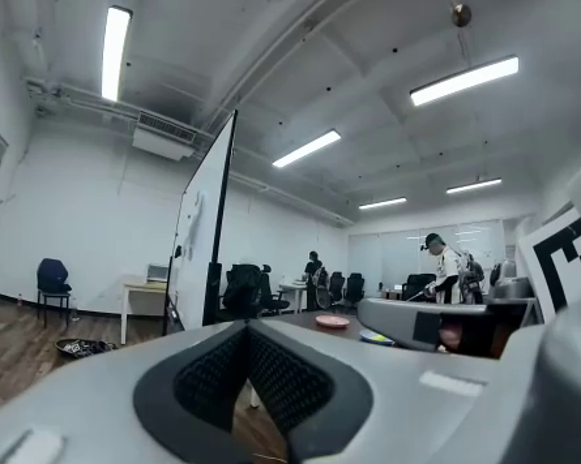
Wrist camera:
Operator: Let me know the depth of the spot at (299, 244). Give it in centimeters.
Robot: approximately 505.7 cm
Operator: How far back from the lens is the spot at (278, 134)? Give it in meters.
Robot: approximately 3.485 m
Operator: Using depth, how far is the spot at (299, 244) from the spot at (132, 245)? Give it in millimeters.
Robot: approximately 3732 mm
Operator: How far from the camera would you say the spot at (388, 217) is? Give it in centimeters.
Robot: approximately 574.1 cm
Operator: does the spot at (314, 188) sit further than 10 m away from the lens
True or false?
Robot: false
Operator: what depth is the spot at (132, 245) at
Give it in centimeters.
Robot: approximately 243.2 cm
